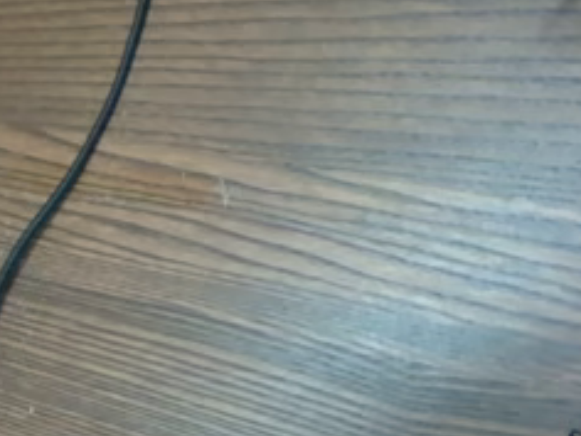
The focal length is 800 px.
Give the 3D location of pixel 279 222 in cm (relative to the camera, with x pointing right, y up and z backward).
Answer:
(-0.6, -0.2, -35.4)

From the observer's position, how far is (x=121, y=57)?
38.2 cm

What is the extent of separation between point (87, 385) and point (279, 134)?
0.14 m

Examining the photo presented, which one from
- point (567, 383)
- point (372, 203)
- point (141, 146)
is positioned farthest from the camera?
point (141, 146)

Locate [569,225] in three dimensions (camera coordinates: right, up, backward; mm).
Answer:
(109, -3, -330)

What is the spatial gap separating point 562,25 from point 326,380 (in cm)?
17.6

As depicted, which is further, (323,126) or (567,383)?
(323,126)

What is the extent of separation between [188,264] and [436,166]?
0.12m

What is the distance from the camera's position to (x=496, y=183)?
1.109 ft

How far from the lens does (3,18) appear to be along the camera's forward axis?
399mm

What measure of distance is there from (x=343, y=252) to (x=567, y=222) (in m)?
0.09

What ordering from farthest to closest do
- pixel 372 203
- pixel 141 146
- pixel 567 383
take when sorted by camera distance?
pixel 141 146, pixel 372 203, pixel 567 383

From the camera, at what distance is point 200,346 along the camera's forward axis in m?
0.35

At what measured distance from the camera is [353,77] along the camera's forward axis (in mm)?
356

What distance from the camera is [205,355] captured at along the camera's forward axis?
1.157 feet

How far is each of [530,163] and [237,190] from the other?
0.12 m

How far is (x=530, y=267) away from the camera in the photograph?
1.086ft

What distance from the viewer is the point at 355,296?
343 millimetres

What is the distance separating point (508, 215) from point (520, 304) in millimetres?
36

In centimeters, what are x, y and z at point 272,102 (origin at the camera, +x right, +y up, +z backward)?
(-0.9, 5.3, -36.3)

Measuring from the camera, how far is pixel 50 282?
37.3 cm

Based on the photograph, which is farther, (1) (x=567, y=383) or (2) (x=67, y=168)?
(2) (x=67, y=168)

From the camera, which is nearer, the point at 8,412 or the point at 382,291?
the point at 382,291
